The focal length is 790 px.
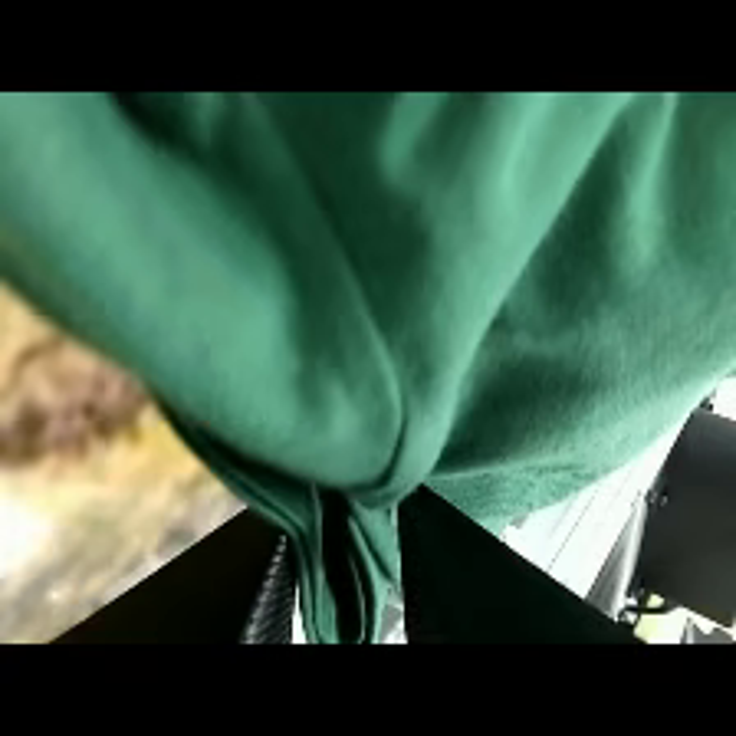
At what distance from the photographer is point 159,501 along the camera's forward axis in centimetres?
12.9

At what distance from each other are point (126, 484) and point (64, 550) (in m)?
0.013

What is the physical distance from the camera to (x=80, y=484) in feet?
0.377

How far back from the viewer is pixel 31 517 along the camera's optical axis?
110 millimetres

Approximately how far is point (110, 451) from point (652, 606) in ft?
1.833

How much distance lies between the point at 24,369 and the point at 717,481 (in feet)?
1.594

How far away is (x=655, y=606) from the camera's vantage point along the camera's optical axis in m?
0.583

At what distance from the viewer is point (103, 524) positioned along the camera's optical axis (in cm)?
12.1

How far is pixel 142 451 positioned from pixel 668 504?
0.468m

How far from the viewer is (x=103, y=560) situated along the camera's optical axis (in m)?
0.124

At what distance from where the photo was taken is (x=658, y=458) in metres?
0.486

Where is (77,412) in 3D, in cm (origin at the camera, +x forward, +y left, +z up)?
(11.0, 3.7, -0.4)

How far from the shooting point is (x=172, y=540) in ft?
0.446

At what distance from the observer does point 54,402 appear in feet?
0.348

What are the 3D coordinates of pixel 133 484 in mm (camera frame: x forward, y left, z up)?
(123, 33, -16)

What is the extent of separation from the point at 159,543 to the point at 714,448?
458mm

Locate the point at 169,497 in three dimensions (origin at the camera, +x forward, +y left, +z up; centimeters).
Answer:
(13.1, 2.9, -1.9)
